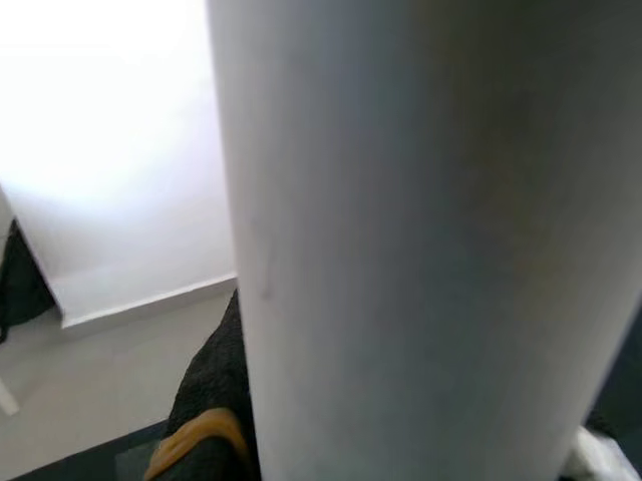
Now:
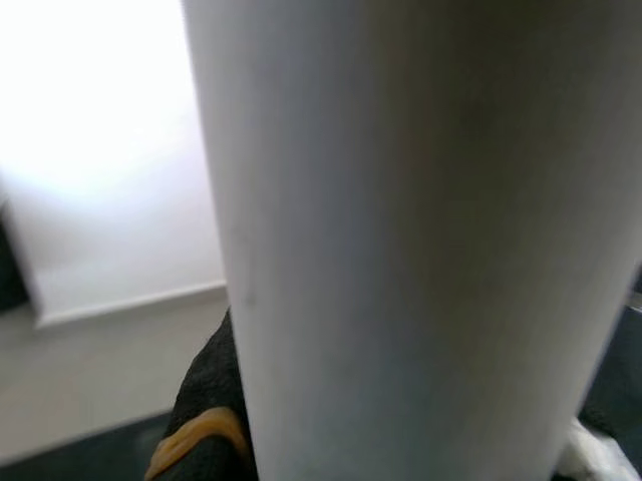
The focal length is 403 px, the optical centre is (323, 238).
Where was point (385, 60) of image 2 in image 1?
out of view
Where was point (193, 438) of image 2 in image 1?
on the gripper
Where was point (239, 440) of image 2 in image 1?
on the gripper
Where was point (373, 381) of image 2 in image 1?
out of view
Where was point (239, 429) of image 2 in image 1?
on the gripper
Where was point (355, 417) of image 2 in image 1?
out of view
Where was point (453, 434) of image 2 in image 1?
out of view
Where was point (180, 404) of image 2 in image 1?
on the gripper
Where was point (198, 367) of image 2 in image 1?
on the gripper
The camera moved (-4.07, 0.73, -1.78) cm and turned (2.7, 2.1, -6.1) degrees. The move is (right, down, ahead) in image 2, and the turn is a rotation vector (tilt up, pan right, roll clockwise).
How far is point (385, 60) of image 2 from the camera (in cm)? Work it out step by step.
Same point in image 1: out of view, so can't triangulate
Estimated depth: about 3.8 cm
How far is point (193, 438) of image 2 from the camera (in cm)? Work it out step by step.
Same point in image 1: it moves with the camera, so can't triangulate
Estimated depth: about 6.0 cm
